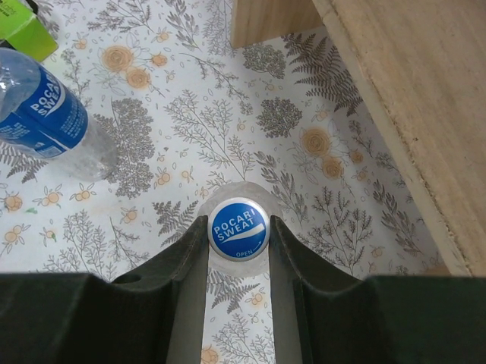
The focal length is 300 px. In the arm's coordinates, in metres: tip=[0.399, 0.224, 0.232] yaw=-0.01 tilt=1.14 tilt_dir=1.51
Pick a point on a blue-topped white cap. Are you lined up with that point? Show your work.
Blue-topped white cap: at (238, 223)
Spot straight below the gripper: (240, 223)
Gap right in the picture ≈ -0.003 m
Gap up in the picture ≈ -0.002 m
Picture right, in the arm's axes = (cos(yaw), sin(yaw)) = (cos(-0.01), sin(-0.01)) = (1.000, -0.010)
Picture up, in the arm's axes = (-sin(yaw), cos(yaw)) = (0.010, 1.000)
Move = gap right × picture right + gap up × picture up = -0.003 × (1.000, -0.010) + (-0.002) × (0.010, 1.000) = (-0.003, -0.002) m
Target = tip + move = (0.399, 0.224) + (-0.003, -0.002) = (0.396, 0.222) m
Length of the move = √((-0.003)² + (-0.002)²) = 0.004 m
Lined up (within 0.02 m)? 0.004 < 0.02, so yes
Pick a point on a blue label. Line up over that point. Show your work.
Blue label: at (48, 125)
Spot straight below the gripper: (240, 223)
Gap right in the picture ≈ -0.144 m
Gap up in the picture ≈ 0.085 m
Picture right, in the arm's axes = (cos(yaw), sin(yaw)) = (cos(-0.01), sin(-0.01)) = (1.000, -0.010)
Picture up, in the arm's axes = (-sin(yaw), cos(yaw)) = (0.010, 1.000)
Move = gap right × picture right + gap up × picture up = -0.144 × (1.000, -0.010) + 0.085 × (0.010, 1.000) = (-0.143, 0.086) m
Target = tip + move = (0.399, 0.224) + (-0.143, 0.086) = (0.256, 0.310) m
Length of the move = √((-0.143)² + 0.086²) = 0.167 m
Lined up to begin with (within 0.02 m)? 0.167 ≥ 0.02, so no
